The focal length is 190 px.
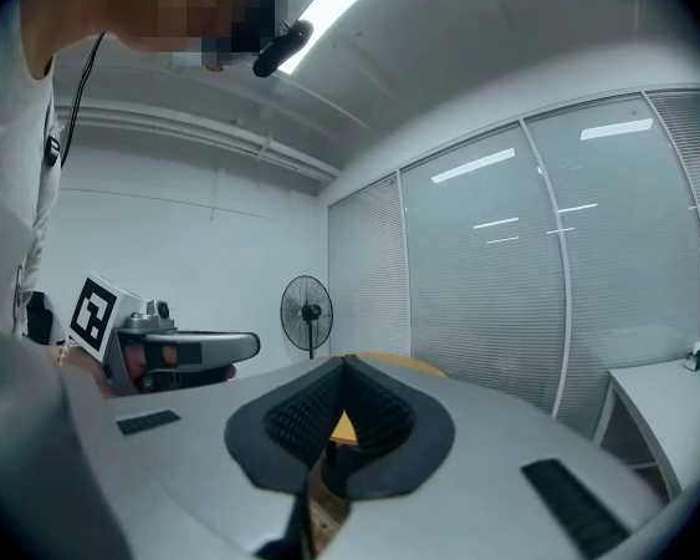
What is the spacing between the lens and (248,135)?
4.316ft

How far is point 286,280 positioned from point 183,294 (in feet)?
3.463

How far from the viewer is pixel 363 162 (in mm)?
1838

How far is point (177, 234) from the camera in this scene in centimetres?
134.8

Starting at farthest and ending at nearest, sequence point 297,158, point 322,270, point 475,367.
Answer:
point 322,270 → point 297,158 → point 475,367

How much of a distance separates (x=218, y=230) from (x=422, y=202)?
1918 mm

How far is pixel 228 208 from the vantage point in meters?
1.666

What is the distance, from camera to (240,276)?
5.697ft

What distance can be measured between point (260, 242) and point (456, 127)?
2127 millimetres

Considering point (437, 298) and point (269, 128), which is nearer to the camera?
point (437, 298)

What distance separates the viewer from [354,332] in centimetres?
191.9

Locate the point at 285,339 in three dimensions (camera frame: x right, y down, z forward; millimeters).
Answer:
(-711, 663, 1992)

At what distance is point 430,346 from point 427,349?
1.59 inches

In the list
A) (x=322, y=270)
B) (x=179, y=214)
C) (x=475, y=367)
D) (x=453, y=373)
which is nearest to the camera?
(x=475, y=367)

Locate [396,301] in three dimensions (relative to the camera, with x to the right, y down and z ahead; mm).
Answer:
(387, 185, 1568)

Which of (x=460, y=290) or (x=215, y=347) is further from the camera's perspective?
(x=460, y=290)

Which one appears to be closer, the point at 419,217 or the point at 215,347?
the point at 215,347

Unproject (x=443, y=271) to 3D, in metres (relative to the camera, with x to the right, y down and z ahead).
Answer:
(0.670, -0.052, 1.280)

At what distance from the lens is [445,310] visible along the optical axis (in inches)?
49.91

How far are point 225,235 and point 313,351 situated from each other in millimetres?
1576

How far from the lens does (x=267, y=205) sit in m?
1.950

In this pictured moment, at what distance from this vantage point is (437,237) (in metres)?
1.309

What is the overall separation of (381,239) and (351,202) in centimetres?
63.4
